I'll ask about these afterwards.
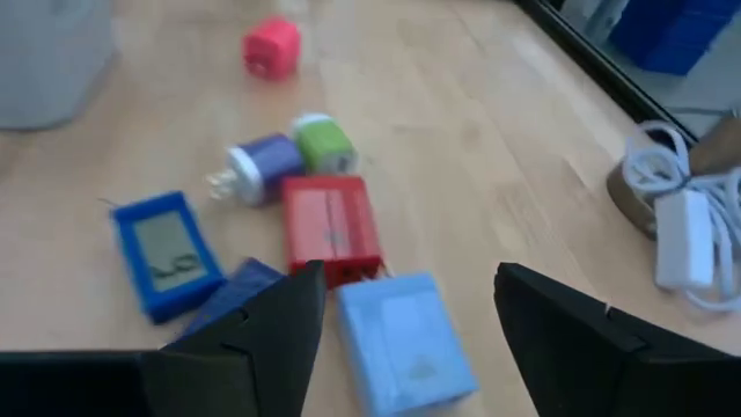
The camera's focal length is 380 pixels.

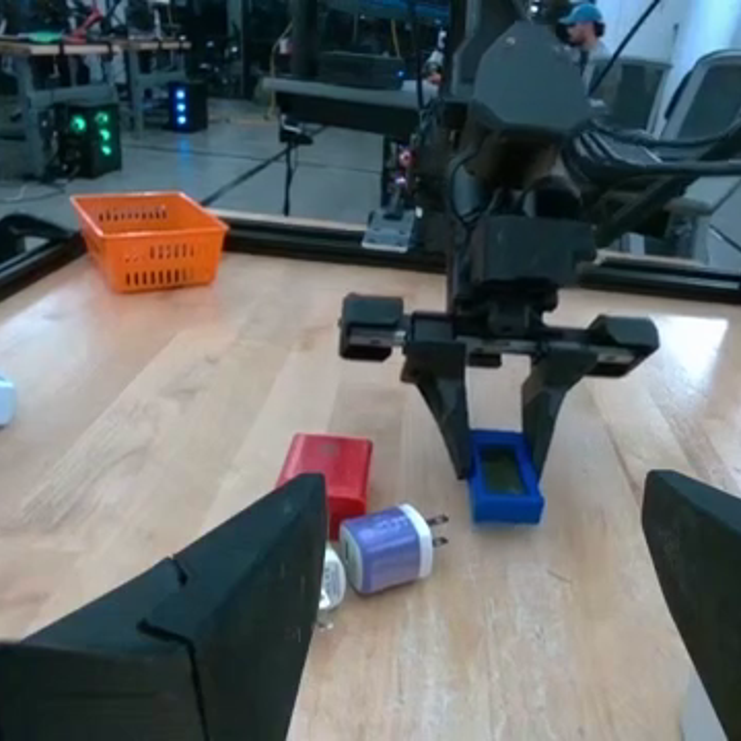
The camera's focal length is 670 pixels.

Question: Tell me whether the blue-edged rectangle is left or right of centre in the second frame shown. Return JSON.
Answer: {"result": "right"}

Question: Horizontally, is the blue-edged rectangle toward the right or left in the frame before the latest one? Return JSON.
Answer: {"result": "left"}

